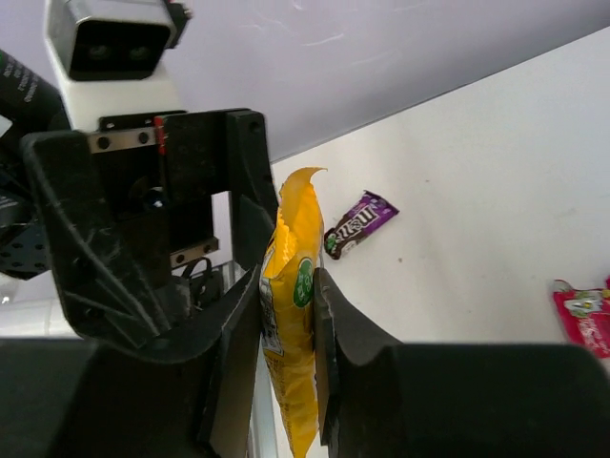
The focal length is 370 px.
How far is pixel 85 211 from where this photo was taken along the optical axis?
0.158 m

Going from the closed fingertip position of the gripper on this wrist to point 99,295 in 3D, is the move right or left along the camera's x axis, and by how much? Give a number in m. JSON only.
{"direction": "left", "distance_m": 0.089}

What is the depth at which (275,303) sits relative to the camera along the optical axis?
0.413 ft

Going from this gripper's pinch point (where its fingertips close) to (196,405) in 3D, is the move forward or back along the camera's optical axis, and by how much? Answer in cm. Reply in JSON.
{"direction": "back", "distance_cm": 9.2}

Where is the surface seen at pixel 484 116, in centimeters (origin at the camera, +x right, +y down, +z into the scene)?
(26.5, -17.4, 54.7)

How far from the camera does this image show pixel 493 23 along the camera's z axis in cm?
55.2

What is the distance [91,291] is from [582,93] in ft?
2.044

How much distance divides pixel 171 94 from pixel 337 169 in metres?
0.425

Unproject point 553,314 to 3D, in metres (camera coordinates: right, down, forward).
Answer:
(0.270, 0.087, 0.402)

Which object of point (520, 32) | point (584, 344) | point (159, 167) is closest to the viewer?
point (159, 167)

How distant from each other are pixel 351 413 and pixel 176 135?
0.591 feet

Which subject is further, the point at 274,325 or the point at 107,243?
the point at 107,243

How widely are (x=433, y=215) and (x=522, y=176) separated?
0.123 meters

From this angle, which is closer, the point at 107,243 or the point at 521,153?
the point at 107,243

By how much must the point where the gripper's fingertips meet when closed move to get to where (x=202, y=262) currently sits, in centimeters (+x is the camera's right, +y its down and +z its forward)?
(-16.5, 3.0, 47.3)

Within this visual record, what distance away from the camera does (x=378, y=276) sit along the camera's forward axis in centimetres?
49.9

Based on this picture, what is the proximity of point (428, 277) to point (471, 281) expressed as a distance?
5.0 centimetres

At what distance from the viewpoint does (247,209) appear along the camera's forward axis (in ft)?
0.735

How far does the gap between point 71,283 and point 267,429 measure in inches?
14.79

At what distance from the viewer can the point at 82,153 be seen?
157mm

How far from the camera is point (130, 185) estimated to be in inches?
7.87

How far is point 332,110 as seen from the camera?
2.125ft

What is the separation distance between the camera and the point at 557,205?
452 millimetres

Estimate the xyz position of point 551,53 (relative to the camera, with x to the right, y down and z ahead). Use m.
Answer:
(0.369, -0.271, 0.553)

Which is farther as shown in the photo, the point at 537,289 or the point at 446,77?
the point at 446,77

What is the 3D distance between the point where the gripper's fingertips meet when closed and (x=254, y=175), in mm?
89

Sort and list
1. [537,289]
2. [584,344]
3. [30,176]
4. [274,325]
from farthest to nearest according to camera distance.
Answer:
[537,289] → [584,344] → [30,176] → [274,325]
